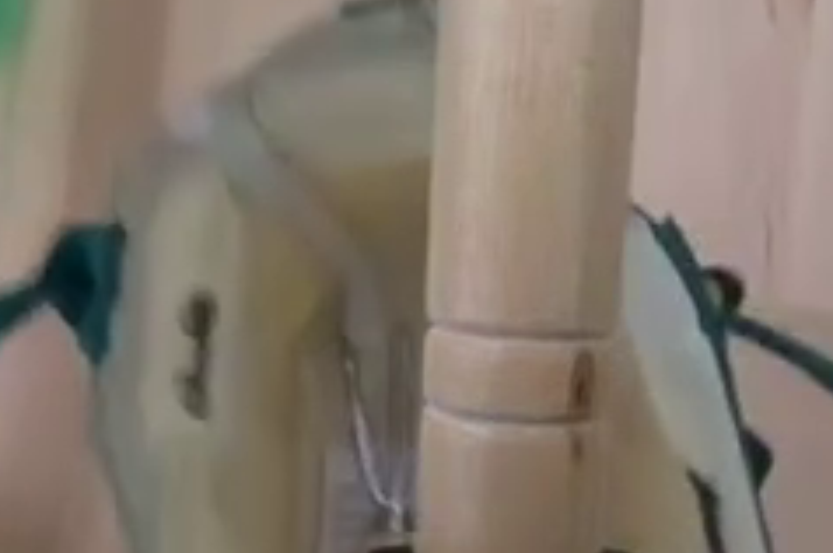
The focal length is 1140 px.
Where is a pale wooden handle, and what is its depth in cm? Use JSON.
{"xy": [530, 386], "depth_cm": 9.4}
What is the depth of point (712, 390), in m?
0.22
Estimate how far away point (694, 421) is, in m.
0.23
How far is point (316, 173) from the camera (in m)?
0.26
